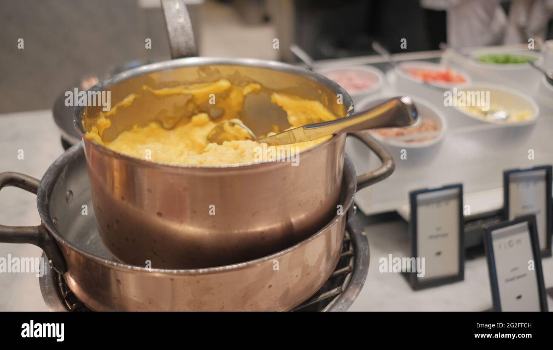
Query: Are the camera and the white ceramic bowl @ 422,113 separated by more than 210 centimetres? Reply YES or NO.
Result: NO
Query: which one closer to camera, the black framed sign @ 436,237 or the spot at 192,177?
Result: The spot at 192,177
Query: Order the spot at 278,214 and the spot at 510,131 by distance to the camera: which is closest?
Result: The spot at 278,214
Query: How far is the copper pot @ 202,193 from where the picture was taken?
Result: 54.6 centimetres
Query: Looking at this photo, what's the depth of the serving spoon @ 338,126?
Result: 56.9 centimetres
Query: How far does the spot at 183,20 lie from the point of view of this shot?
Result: 70.6 centimetres
